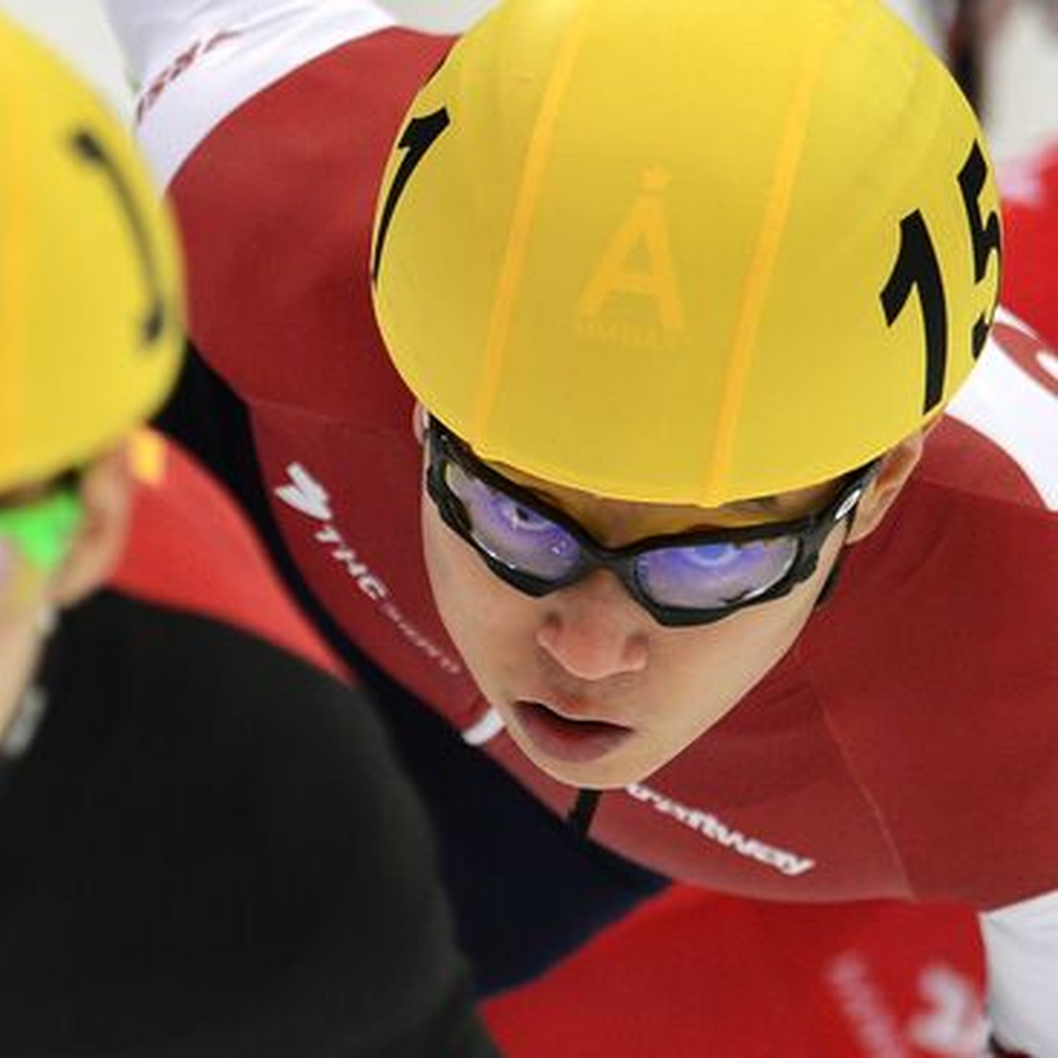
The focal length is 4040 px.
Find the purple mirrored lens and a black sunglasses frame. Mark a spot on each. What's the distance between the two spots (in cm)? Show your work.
Purple mirrored lens: at (716, 572), depth ≈ 133.7 cm
Black sunglasses frame: at (644, 546), depth ≈ 132.5 cm
Offset in the image plane ≈ 2.6 cm
Depth offset = 133.7 − 132.5 = 1.2 cm
Straight-line distance = √(offset in the image plane² + depth offset²) = √(2.6² + 1.2²) = 2.9 cm
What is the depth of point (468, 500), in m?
1.365
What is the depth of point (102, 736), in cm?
117.1
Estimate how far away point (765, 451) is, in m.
1.272
